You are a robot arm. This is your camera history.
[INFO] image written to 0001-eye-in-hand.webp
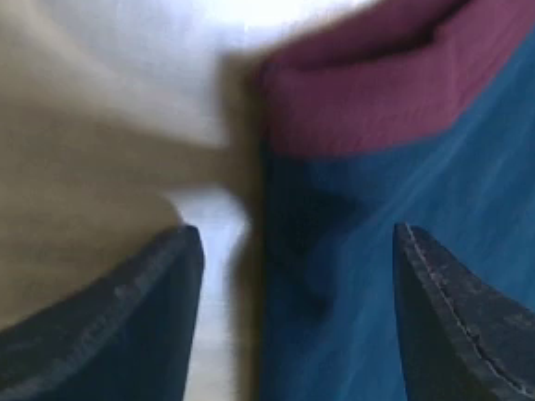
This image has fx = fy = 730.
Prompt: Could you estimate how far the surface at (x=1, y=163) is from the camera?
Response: Around 131 millimeters

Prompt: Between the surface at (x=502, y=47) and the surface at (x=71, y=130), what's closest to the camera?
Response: The surface at (x=71, y=130)

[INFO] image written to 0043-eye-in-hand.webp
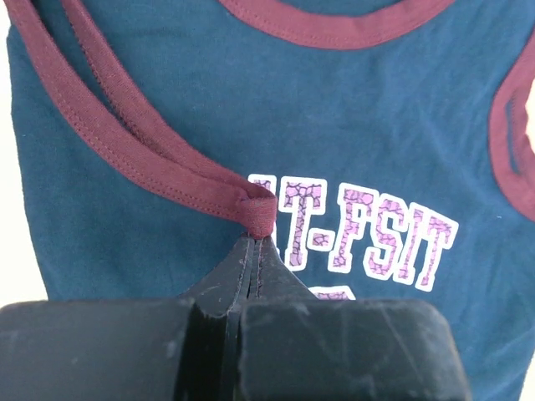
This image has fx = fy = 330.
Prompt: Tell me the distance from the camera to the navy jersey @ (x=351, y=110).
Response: Around 190 millimeters

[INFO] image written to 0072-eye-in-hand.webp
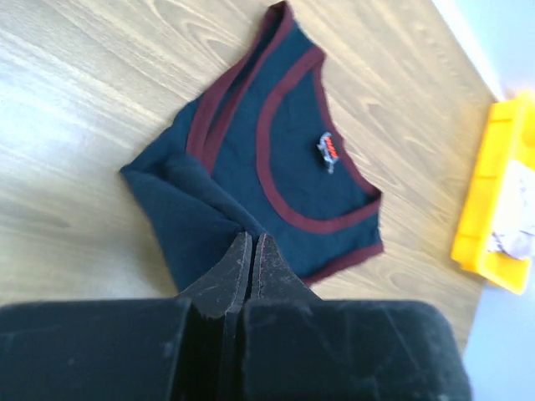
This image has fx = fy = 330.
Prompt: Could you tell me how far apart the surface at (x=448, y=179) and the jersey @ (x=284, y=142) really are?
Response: Around 380 millimeters

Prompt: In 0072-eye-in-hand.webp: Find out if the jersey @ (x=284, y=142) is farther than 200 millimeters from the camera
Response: Yes

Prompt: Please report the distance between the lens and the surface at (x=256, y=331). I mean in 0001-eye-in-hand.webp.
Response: Around 174 millimeters

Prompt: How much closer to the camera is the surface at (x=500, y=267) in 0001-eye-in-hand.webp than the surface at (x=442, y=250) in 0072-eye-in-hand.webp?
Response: 423 millimeters

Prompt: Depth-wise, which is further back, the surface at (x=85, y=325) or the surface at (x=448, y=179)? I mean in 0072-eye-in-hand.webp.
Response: The surface at (x=448, y=179)

